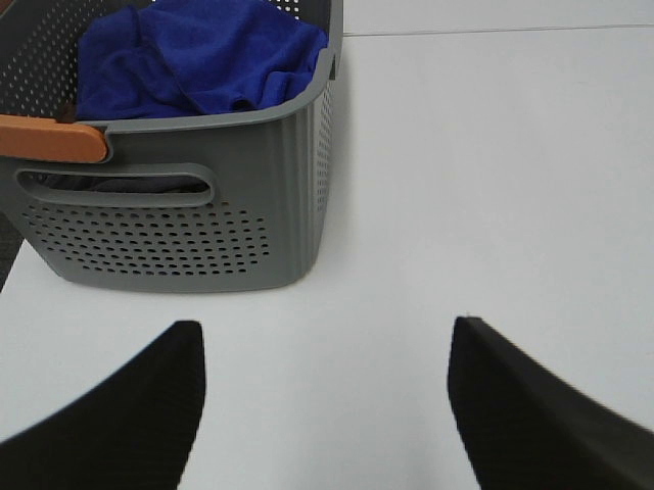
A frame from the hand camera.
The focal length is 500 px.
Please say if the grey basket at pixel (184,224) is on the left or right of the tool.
left

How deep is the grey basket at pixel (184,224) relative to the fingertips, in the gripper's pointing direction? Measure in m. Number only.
0.224

